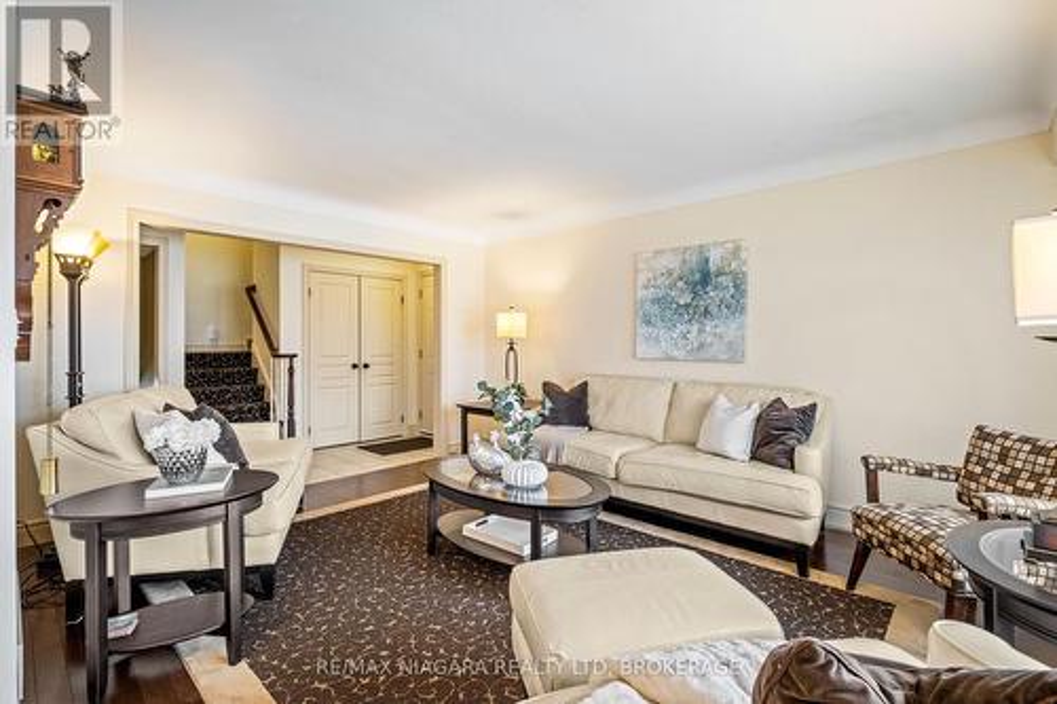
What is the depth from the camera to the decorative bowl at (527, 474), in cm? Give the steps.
Edges: (500, 474), (548, 474)
True span across the line of sight ≈ 24.8 cm
Span in pixels = 548 - 500 = 48 px
Focal length ≈ 530 px
Depth = focal length × true span / span in pixels = 530 × 24.8 / 48 = 273.8 cm
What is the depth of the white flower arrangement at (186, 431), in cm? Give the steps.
Edges: (143, 434), (220, 433)
True span across the line of sight ≈ 29.0 cm
Span in pixels = √((220 - 143)² + (434 - 433)²) = 77 px
Depth = focal length × true span / span in pixels = 530 × 29.0 / 77 = 199.6 cm
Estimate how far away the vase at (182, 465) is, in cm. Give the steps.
Edges: (150, 454), (208, 454)
True span across the line of sight ≈ 21.6 cm
Span in pixels = 208 - 150 = 58 px
Depth = focal length × true span / span in pixels = 530 × 21.6 / 58 = 197.4 cm
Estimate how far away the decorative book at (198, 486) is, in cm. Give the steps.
Edges: (145, 489), (232, 475)
True span across the line of sight ≈ 33.5 cm
Span in pixels = √((232 - 145)² + (489 - 475)²) = 88 px
Depth = focal length × true span / span in pixels = 530 × 33.5 / 88 = 201.8 cm
